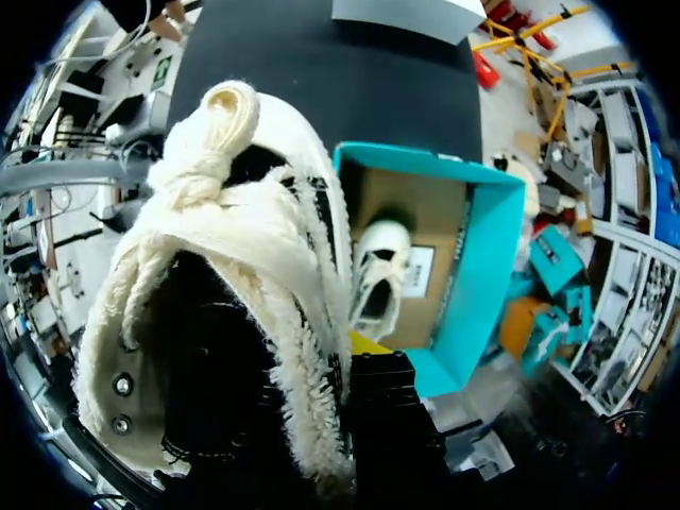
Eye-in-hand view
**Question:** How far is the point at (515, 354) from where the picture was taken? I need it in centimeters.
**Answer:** 103

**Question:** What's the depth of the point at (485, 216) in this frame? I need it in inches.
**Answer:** 13

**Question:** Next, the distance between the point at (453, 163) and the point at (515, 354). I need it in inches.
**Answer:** 59

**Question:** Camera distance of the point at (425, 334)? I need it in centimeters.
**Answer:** 47

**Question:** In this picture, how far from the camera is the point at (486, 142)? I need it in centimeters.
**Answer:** 106

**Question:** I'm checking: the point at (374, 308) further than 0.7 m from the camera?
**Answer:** nope

